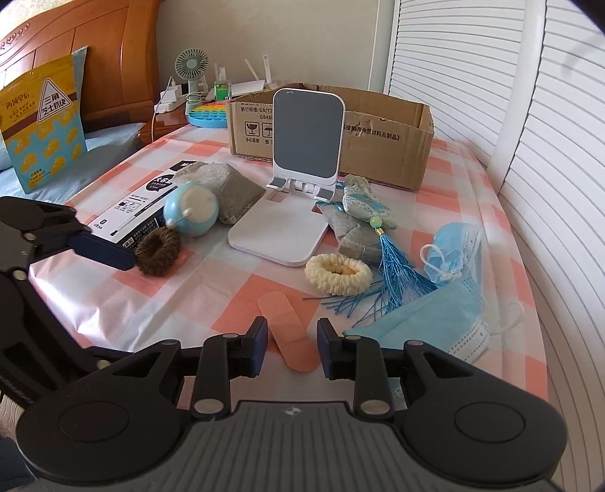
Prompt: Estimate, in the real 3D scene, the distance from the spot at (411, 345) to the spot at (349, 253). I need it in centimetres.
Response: Approximately 12.4 cm.

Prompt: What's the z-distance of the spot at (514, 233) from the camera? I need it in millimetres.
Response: About 340 mm from the camera.

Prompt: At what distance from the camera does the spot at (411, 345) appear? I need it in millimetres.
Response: Approximately 85 mm.

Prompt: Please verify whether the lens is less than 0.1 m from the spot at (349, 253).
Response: no

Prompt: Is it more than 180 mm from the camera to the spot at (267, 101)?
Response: yes

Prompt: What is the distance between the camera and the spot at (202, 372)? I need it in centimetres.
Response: The camera is 7.0 cm from the spot at (202, 372).

